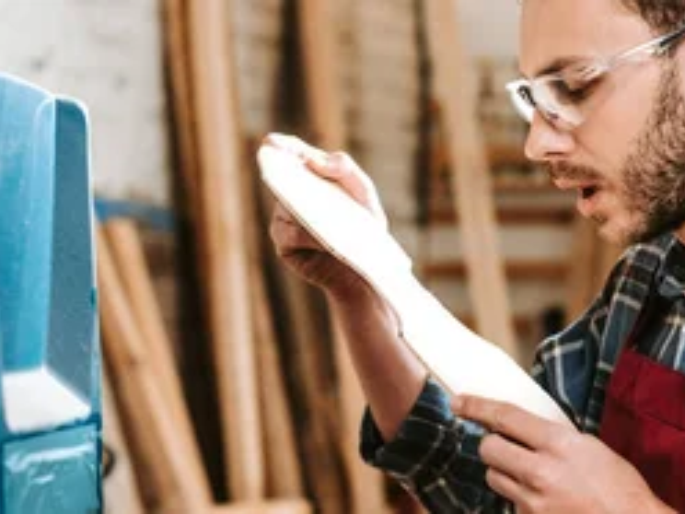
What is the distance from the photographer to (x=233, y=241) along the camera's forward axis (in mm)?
4383

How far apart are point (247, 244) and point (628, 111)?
3.13m

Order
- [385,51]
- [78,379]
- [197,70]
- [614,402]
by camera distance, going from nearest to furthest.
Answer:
[78,379], [614,402], [197,70], [385,51]

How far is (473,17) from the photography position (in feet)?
21.6

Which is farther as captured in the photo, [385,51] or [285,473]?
[385,51]

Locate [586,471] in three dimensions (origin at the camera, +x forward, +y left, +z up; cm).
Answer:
(144, -20, -17)

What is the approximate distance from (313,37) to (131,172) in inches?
31.9

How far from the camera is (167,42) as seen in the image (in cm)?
452

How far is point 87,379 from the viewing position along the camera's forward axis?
1.34 meters

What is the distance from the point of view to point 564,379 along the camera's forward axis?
1802 mm

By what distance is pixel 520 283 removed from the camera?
6603mm

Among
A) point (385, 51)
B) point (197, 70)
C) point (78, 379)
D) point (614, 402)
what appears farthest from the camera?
point (385, 51)

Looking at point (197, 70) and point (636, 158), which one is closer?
point (636, 158)

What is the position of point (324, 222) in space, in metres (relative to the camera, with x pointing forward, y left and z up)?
(1.50, 0.02, 0.03)

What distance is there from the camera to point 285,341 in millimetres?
4884

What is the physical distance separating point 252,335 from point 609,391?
9.57 ft

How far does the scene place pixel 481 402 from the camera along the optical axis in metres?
1.47

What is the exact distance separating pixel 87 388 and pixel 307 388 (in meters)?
3.51

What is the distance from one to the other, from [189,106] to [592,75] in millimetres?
3020

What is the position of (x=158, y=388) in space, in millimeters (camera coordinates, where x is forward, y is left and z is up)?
(4001, 415, -297)

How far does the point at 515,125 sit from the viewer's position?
658 centimetres

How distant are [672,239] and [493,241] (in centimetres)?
345

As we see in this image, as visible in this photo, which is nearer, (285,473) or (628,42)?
(628,42)
